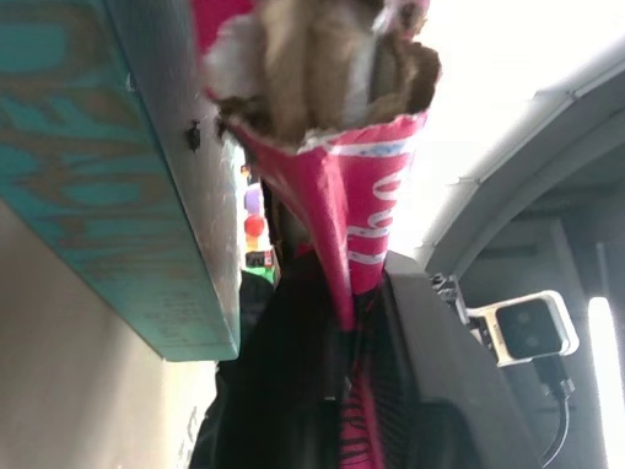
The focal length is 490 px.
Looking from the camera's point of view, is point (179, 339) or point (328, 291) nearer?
point (328, 291)

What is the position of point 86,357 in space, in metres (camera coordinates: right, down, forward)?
(-0.037, 0.020, 0.078)

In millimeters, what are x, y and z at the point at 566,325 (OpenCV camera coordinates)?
(169, 61, 328)

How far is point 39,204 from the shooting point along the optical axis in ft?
0.253

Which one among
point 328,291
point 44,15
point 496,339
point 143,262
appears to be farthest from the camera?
point 496,339

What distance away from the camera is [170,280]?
10.6 centimetres

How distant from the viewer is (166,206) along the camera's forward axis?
0.269 feet

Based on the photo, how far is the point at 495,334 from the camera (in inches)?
13.32

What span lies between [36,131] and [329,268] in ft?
0.142

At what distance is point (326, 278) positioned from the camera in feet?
0.231

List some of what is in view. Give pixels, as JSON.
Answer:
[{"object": "pink cover", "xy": [332, 188]}]

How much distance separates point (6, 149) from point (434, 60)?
5.8cm

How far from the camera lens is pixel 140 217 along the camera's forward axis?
0.084 meters

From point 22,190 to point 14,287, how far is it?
0.017m

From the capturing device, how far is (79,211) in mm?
80

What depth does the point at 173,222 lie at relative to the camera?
0.282ft

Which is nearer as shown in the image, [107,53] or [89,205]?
[107,53]
